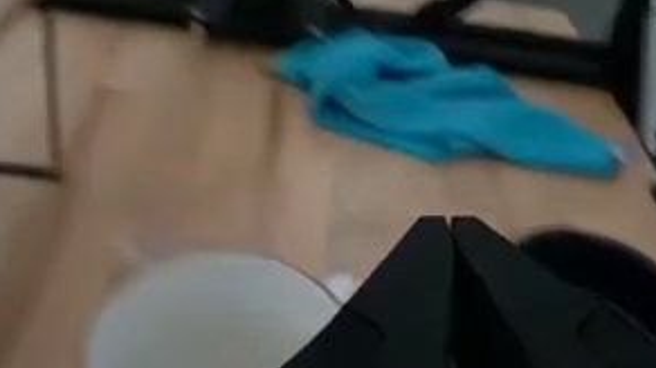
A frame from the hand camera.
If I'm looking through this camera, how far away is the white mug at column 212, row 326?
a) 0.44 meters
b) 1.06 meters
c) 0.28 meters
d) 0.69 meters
c)
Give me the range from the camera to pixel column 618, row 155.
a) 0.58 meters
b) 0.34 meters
a)
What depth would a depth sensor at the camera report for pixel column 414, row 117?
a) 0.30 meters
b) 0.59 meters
b)
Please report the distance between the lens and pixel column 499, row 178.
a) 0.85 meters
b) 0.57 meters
b)
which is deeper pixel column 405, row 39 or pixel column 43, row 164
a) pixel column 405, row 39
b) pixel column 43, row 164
a)
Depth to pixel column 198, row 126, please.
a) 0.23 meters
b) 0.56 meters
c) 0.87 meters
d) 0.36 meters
b)
